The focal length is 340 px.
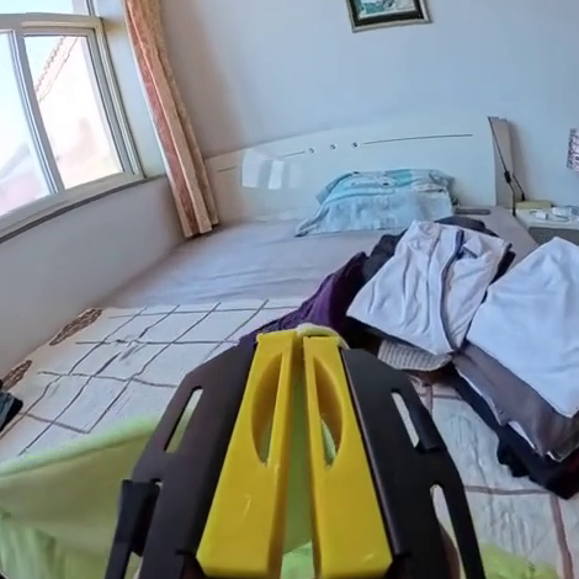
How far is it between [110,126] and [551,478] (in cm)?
278.2

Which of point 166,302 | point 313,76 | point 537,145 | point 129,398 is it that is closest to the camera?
point 129,398

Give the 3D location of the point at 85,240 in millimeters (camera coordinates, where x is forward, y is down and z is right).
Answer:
(1654, -303, -1054)

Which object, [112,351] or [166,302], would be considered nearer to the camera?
[112,351]

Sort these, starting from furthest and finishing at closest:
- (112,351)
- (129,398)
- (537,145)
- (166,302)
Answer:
(537,145) → (166,302) → (112,351) → (129,398)

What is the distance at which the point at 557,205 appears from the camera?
1740 millimetres

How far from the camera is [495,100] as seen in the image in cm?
170.1

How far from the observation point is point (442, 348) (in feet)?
1.676

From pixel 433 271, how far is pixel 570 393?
342 millimetres

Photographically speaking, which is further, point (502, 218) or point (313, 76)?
point (313, 76)

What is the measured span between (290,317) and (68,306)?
4.060 ft

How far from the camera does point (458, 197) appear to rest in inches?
75.16

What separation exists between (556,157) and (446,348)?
6.526 ft

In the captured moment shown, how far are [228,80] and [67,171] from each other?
3.880 feet

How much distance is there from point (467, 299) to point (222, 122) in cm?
228.4

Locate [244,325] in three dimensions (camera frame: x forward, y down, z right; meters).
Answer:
(1.017, 0.105, -0.134)

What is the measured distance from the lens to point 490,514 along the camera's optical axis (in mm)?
342

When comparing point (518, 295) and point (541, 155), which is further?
point (541, 155)

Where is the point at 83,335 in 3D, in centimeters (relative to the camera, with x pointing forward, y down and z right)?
(128.1, 14.8, -85.5)

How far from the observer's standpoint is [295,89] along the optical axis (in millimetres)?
2089

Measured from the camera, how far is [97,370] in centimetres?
97.5

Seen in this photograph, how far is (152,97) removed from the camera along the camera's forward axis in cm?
202.8

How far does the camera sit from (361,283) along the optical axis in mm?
765
